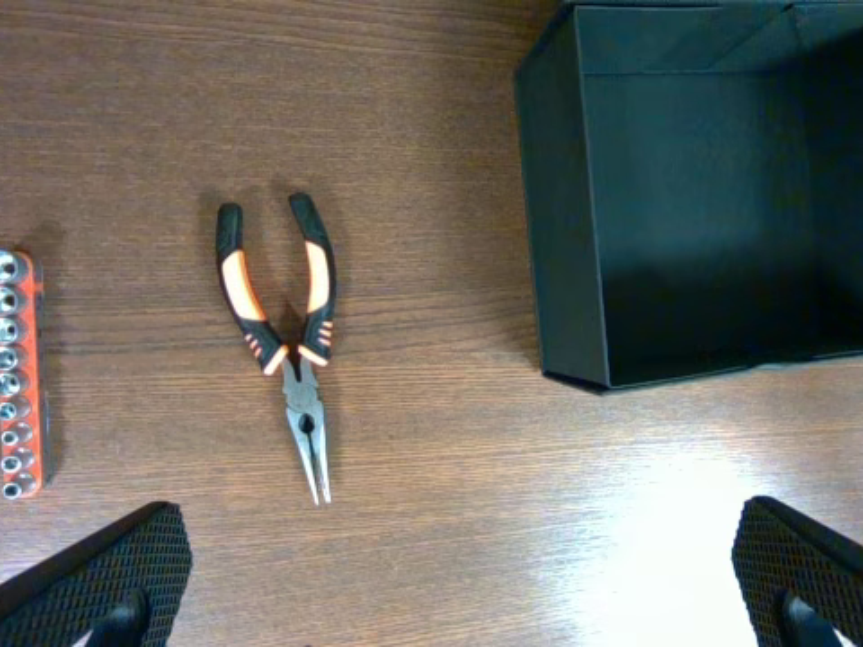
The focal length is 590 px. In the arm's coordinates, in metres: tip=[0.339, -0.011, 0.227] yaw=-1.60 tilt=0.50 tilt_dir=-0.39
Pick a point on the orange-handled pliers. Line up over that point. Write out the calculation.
Orange-handled pliers: at (270, 349)
Where the gripper would land: (383, 386)
Error right in the image ≈ -0.059 m
Error up in the image ≈ 0.021 m
Image right, in the arm's axes = (cos(yaw), sin(yaw)) = (cos(-1.60), sin(-1.60)) = (-0.029, -1.000)
Image up, in the arm's axes = (-sin(yaw), cos(yaw)) = (1.000, -0.029)
Move = error right · image right + error up · image up = -0.059 · (-0.029, -1.000) + 0.021 · (1.000, -0.029) = (0.023, 0.058) m
Target = tip + move = (0.339, -0.011) + (0.023, 0.058) = (0.362, 0.047) m
Length of the move = √(0.023² + 0.058²) = 0.062 m
Already lined up (within 0.02 m)? 0.062 ≥ 0.02, so no
